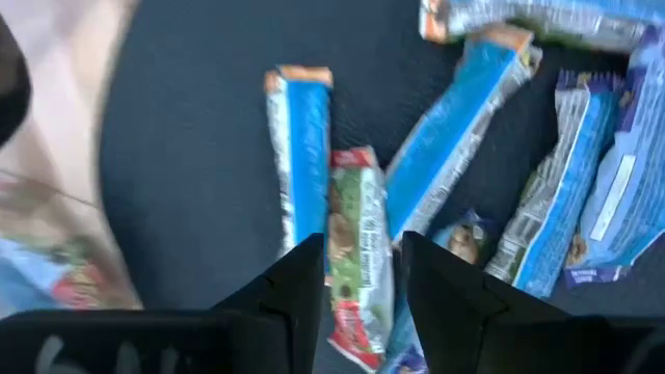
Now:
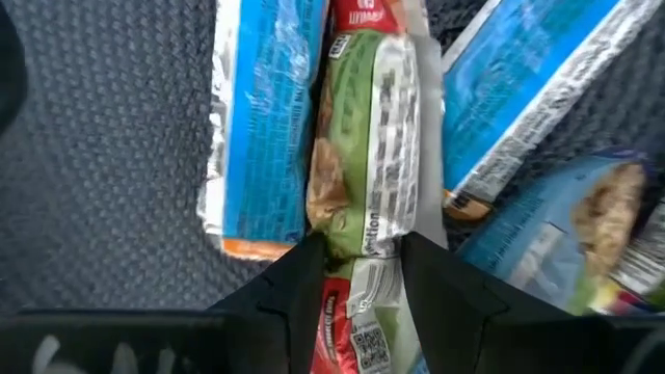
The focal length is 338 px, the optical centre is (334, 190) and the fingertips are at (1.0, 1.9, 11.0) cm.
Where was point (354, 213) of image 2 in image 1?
[354, 253]
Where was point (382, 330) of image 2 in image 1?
[377, 319]
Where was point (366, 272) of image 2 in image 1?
[365, 295]
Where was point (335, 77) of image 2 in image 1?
[338, 185]
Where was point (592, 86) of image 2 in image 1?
[451, 188]
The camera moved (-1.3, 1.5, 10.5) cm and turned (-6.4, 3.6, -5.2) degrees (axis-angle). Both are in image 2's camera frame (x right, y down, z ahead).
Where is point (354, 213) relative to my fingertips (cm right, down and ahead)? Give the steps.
In image 1: (354, 253)
Lens distortion: too large to triangulate
Estimated depth ≈ 9.6 cm
Right of the camera = (x − centre x) × depth ÷ focal length = (354 − 334) × 9.6 ÷ 338 = 0.6 cm
Down from the camera = (y − centre y) × depth ÷ focal length = (213 − 190) × 9.6 ÷ 338 = 0.7 cm
From the fingertips = (right, down, depth) − fingertips = (0.6, 0.7, 9.6) − (1.0, 1.9, 11.0) = (-0.4, -1.2, -1.4) cm
Would the fingertips close on that exact spot? maybe
